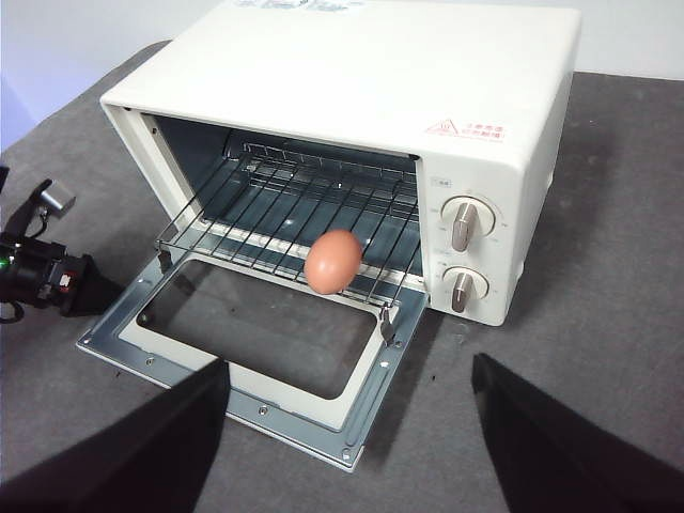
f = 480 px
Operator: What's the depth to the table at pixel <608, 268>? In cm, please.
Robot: 47
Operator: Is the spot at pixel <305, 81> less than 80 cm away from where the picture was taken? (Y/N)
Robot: Y
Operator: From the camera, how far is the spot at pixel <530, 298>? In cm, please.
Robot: 46
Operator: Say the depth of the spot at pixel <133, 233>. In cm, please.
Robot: 61
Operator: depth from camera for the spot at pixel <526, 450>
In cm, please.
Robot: 9
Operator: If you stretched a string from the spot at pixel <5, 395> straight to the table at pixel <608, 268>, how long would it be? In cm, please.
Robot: 60
